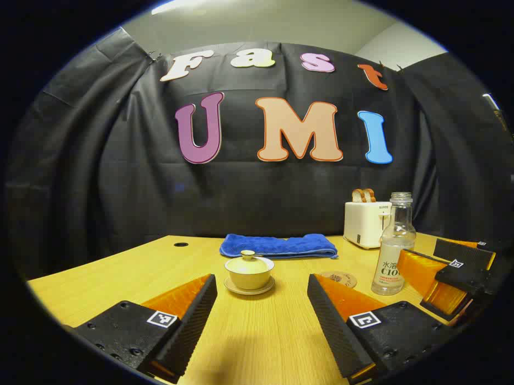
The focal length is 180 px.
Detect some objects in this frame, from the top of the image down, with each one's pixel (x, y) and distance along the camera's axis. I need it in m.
1. colorful decorative letter: [280, 118]; 0.601 m
2. colorful decorative letter: [193, 153]; 0.621 m
3. colorful decorative letter: [378, 153]; 0.631 m
4. white toaster: [364, 223]; 0.469 m
5. clear plastic bottle: [400, 234]; 0.201 m
6. blue towel: [315, 244]; 0.465 m
7. round cork coaster: [347, 279]; 0.292 m

